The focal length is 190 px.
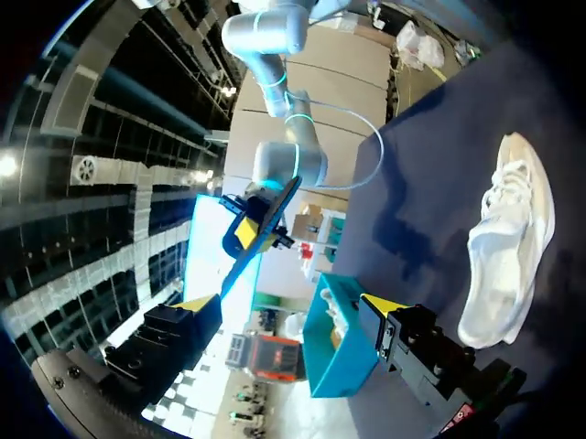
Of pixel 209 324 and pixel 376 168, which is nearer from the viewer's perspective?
pixel 209 324

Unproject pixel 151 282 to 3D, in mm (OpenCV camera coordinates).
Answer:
(-4387, 1826, 4747)

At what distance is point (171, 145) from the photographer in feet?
14.870

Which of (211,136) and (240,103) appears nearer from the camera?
(240,103)

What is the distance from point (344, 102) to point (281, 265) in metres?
2.283

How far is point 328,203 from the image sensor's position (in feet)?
7.564

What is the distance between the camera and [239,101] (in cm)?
187.2

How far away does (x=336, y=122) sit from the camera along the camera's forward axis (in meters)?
1.989

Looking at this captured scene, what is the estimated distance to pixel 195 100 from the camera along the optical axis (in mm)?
4557

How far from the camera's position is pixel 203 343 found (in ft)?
0.255

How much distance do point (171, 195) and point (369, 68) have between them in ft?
19.424

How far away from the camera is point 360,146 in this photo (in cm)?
94.3

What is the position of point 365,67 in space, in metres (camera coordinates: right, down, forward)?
(1.015, -2.133, 1.834)

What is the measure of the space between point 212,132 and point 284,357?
6.582 m

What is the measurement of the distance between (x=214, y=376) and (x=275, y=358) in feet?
15.881

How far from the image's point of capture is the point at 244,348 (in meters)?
2.640

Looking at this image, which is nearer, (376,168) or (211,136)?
(376,168)
